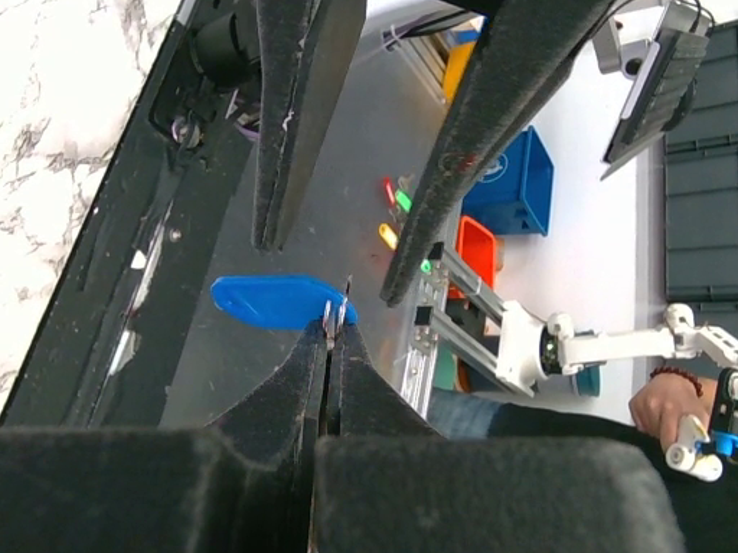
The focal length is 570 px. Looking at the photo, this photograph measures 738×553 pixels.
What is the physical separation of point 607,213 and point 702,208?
0.35 metres

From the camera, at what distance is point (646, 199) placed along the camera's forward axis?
2.32 metres

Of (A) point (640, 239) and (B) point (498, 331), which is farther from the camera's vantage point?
(A) point (640, 239)

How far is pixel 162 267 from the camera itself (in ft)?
1.64

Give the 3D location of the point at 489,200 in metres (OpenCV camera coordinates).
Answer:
(0.501, -0.316, 2.359)

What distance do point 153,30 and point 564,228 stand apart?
225.0 centimetres

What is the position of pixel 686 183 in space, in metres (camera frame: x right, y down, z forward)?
(1.259, -0.369, 2.235)

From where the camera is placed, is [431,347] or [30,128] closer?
[30,128]

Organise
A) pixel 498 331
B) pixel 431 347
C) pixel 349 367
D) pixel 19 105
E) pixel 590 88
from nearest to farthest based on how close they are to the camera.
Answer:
pixel 349 367, pixel 19 105, pixel 431 347, pixel 498 331, pixel 590 88

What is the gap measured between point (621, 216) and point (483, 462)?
2559mm

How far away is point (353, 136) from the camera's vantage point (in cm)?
75.5

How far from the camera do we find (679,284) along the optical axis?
6.928ft

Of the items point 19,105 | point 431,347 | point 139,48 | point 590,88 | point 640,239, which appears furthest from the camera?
point 590,88

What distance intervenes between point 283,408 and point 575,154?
2.75 meters

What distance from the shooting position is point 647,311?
2.15m

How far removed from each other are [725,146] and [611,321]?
820mm

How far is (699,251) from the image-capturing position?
2110mm

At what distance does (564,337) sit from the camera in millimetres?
1047

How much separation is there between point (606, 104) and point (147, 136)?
8.412ft

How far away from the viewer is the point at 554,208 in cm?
255.8

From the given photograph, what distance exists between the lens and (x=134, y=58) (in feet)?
1.60

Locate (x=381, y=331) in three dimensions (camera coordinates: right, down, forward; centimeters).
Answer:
(1.7, 7.6, 78.5)
